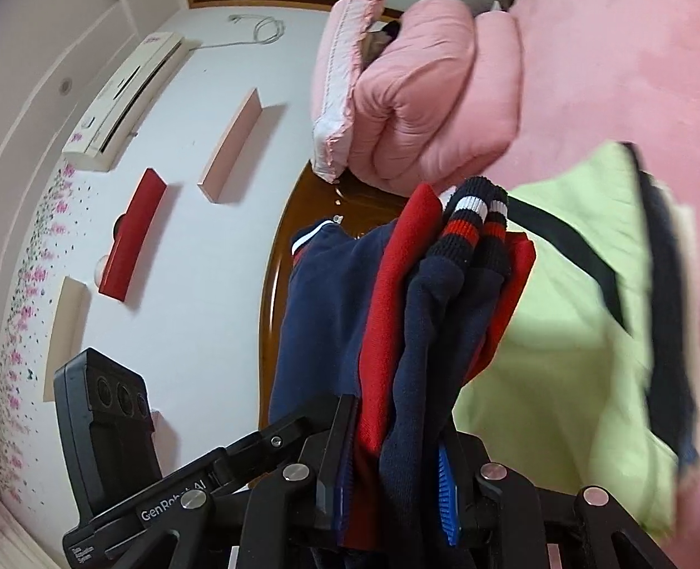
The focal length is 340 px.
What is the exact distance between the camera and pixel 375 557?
0.077 metres

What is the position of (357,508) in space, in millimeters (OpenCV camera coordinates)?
(1, 62, 79)

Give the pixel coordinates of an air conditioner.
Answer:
(123, 93)

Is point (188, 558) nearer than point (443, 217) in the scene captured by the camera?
Yes

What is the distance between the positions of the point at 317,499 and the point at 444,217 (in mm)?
89

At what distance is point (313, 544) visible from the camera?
5.5cm

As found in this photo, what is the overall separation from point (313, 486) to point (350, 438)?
1.9 cm

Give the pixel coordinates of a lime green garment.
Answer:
(560, 332)

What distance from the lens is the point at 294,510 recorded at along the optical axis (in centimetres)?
6.0

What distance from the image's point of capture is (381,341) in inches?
3.68

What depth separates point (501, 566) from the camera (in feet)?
0.131

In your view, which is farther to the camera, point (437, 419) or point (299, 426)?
point (299, 426)

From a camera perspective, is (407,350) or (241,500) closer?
(241,500)

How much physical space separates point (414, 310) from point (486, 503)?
2.11 inches

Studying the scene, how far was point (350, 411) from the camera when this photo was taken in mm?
92

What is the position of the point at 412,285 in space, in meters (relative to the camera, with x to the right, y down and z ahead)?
(0.017, 0.000, 0.094)

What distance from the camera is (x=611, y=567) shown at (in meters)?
0.031

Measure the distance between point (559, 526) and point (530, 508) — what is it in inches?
0.41

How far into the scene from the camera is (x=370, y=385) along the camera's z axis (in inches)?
3.54
